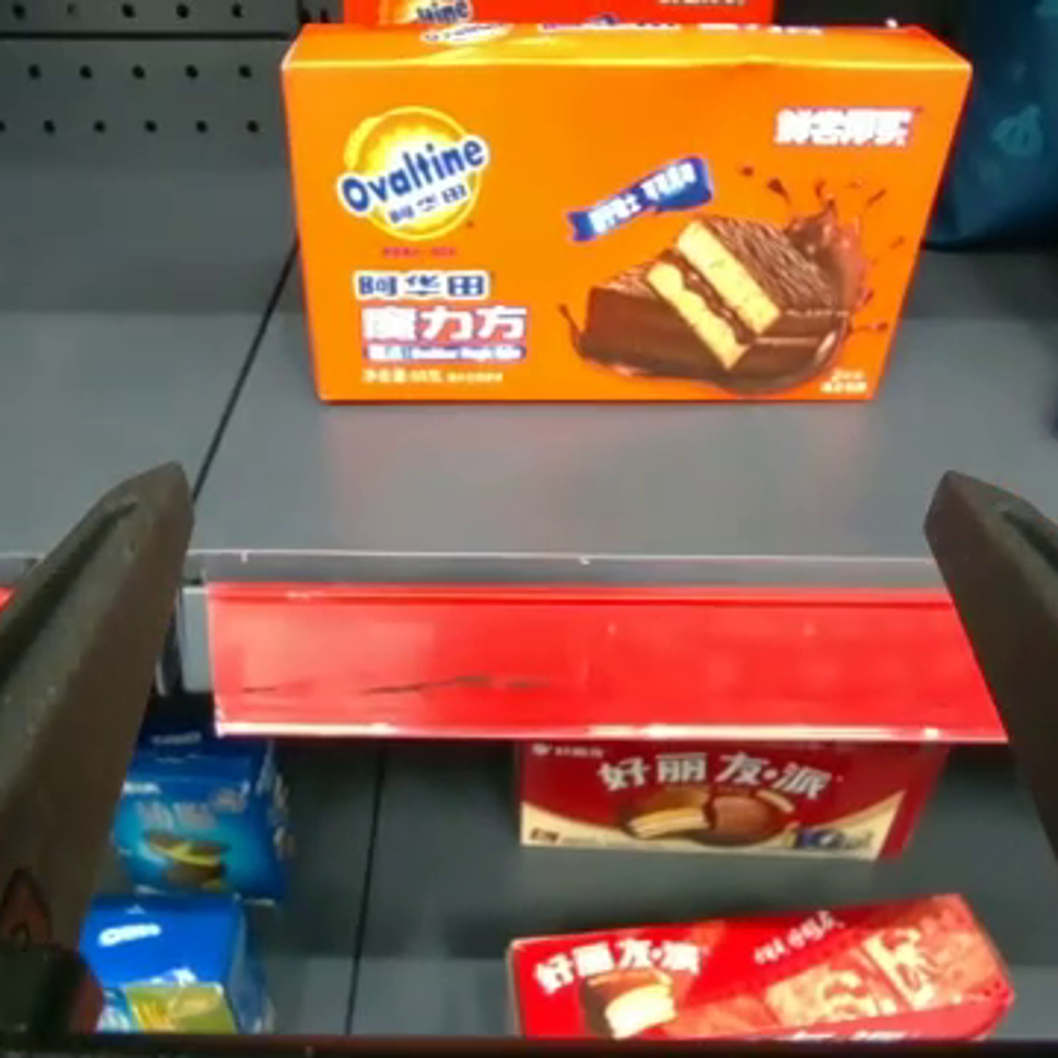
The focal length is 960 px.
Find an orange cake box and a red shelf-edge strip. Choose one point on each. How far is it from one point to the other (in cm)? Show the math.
Orange cake box: at (615, 204), depth ≈ 26.7 cm
Red shelf-edge strip: at (448, 662), depth ≈ 25.1 cm
Offset across the image ≈ 13.3 cm
Depth offset = 26.7 - 25.1 = 1.6 cm
Distance = √(offset across the image² + depth offset²) = √(13.3² + 1.6²) = 13.4 cm
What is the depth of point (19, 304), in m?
0.354
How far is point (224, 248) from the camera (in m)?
0.391
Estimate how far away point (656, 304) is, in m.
0.287
